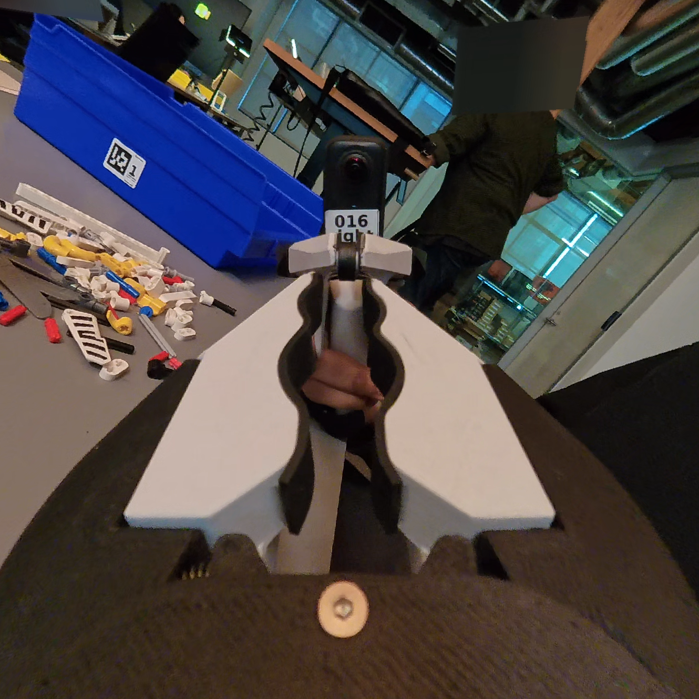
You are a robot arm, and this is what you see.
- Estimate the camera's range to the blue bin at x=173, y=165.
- Roughly 37.9 cm.
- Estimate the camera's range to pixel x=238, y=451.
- Roughly 7.5 cm.
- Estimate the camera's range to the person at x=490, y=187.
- Roughly 171.5 cm.
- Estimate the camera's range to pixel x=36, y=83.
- Roughly 39.2 cm.
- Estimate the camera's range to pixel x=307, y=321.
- Roughly 10.9 cm.
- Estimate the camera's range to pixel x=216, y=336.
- Roughly 30.1 cm.
